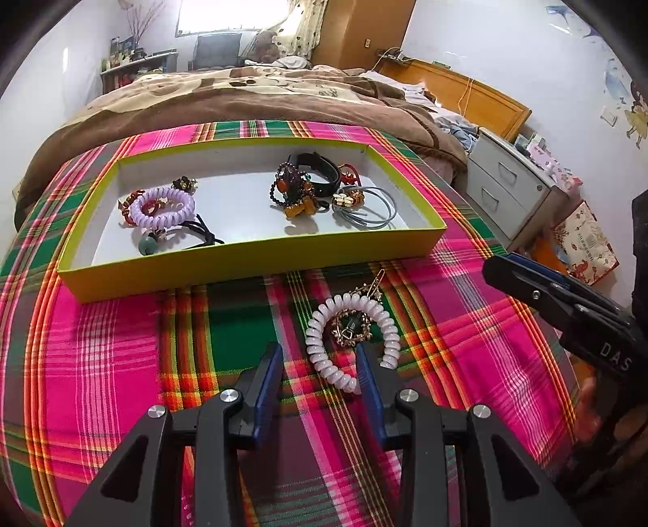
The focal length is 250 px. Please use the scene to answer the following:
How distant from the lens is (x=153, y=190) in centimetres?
16.0

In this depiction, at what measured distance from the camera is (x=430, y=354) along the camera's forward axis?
0.476 feet

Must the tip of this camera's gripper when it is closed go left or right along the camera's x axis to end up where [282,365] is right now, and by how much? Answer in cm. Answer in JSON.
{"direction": "left", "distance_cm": 1.8}

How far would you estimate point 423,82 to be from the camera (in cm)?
127.5

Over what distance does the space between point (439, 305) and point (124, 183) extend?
30.9cm

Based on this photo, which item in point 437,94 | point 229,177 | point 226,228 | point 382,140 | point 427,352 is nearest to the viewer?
point 427,352

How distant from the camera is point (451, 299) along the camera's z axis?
178 millimetres

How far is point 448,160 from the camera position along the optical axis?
31.43 inches

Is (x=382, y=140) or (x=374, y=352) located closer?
(x=374, y=352)

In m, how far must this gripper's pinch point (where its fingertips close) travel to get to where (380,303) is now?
0.054

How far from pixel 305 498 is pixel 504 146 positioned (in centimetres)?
112.9

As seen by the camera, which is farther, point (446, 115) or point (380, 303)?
point (446, 115)

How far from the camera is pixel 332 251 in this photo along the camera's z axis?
0.155 m

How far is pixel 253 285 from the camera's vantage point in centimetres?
15.0

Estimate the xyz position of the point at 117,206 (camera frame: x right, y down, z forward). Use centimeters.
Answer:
(-19.0, -7.1, 16.6)

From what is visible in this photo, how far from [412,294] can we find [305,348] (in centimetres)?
8.9

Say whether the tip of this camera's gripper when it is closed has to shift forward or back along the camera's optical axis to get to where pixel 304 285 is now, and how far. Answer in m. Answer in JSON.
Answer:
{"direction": "forward", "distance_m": 0.028}

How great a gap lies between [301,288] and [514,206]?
990 millimetres

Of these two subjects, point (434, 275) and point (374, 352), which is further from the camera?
point (434, 275)

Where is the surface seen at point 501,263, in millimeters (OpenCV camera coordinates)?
(102, -11, 114)

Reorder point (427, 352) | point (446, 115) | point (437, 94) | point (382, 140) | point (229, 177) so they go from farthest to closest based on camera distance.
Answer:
point (437, 94)
point (446, 115)
point (382, 140)
point (229, 177)
point (427, 352)

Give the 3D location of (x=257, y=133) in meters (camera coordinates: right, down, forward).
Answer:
(-0.088, -0.207, 0.293)

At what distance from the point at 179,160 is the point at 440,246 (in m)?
0.268

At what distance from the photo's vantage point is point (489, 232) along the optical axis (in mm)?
263

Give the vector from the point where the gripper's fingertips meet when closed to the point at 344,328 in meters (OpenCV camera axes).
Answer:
(0.013, -0.010, 0.009)

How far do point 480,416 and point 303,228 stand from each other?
165 millimetres

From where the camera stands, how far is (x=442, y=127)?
94.8cm
